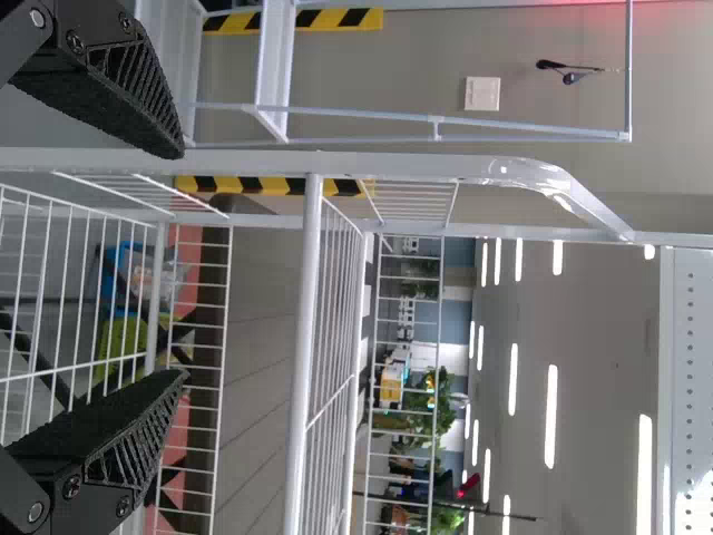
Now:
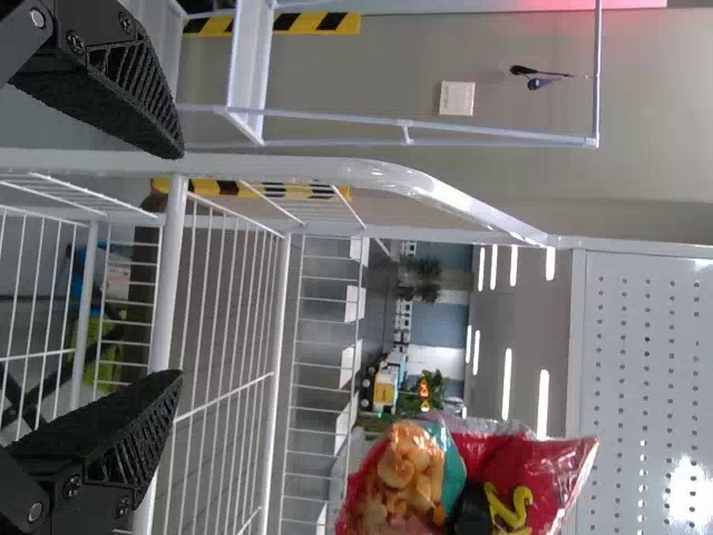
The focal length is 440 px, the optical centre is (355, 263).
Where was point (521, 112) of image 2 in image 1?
[547, 107]
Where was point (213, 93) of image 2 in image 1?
[233, 91]
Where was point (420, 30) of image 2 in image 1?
[443, 25]
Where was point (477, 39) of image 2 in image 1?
[501, 33]
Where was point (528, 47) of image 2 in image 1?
[554, 40]
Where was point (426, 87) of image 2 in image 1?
[448, 83]
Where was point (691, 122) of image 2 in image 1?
out of view
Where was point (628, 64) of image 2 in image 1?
[661, 55]
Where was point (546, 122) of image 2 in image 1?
[572, 117]
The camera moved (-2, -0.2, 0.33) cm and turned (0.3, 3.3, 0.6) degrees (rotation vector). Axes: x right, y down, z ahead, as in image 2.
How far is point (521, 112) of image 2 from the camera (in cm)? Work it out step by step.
In image 1: (547, 107)
Lens distortion: small
Corrected for the turn = (547, 107) rotated by (-0.3, -3.3, -0.6) degrees = (516, 111)
Disparity in x = 516 − 521 = -5 px, too small to triangulate
Depth by eye ≈ 152.7 cm
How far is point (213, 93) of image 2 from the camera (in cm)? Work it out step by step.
In image 1: (233, 91)
Lens distortion: small
Corrected for the turn = (233, 91) rotated by (-0.3, -3.3, -0.6) degrees = (204, 92)
Disparity in x = 204 − 213 = -9 px, too small to triangulate
Depth by eye ≈ 174.1 cm
